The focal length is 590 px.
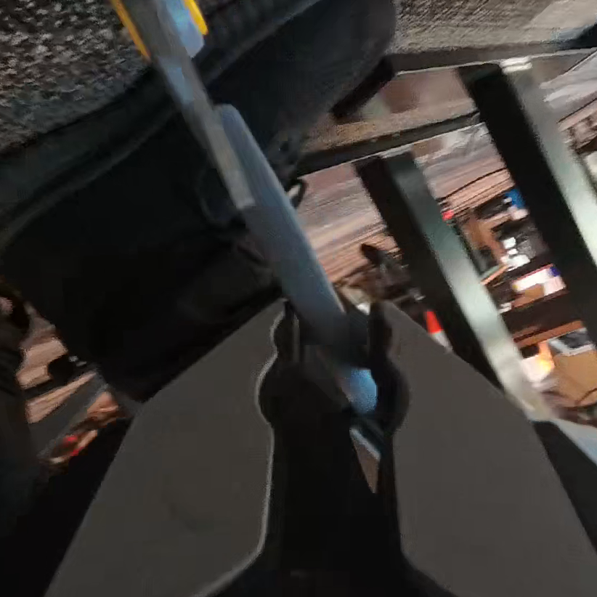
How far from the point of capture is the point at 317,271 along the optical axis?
5.09 inches

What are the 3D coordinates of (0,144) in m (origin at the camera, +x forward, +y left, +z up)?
(0.346, 0.162, 0.080)

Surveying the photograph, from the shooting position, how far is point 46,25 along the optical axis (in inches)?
10.85

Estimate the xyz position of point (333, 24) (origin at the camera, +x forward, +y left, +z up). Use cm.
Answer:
(33.9, -2.1, 14.6)

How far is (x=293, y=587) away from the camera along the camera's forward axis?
21.4 cm

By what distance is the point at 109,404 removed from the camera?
0.849m

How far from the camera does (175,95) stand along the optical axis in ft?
0.470

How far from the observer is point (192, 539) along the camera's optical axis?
72mm

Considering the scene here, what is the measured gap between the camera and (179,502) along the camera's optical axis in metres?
0.078

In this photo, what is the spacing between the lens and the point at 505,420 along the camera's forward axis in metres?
0.091

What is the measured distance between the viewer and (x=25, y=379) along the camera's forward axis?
63.4 cm

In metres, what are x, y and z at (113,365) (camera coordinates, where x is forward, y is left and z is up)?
(0.361, 0.110, -0.044)
